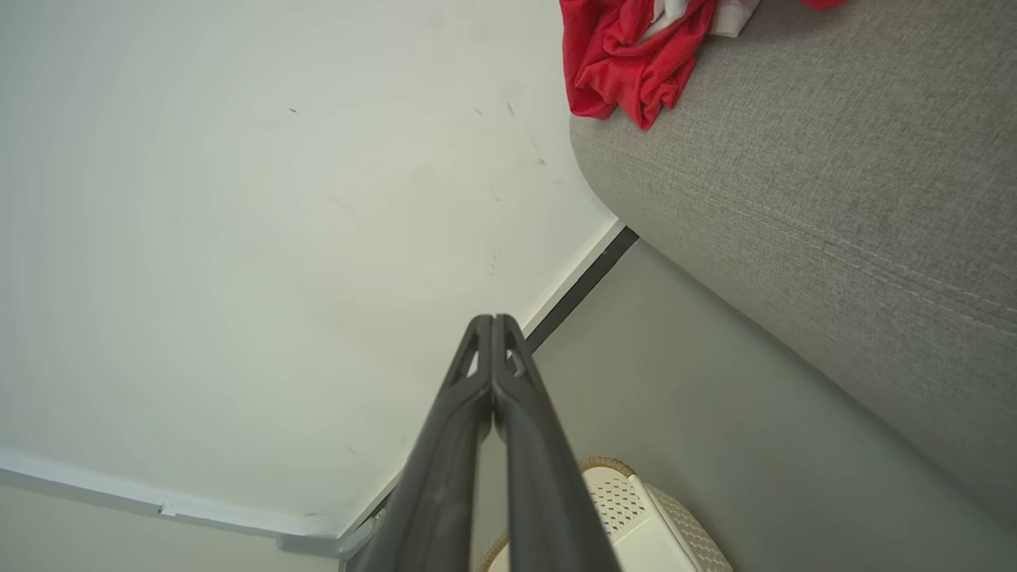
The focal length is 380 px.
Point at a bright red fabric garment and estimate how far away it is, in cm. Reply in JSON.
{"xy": [626, 74], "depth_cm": 28.5}
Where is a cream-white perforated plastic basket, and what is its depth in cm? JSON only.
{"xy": [662, 529], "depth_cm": 35.1}
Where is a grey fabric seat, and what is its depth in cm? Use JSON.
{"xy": [817, 183], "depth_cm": 18.7}
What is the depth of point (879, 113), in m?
0.163
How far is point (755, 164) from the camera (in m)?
0.219
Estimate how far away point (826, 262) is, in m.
0.189
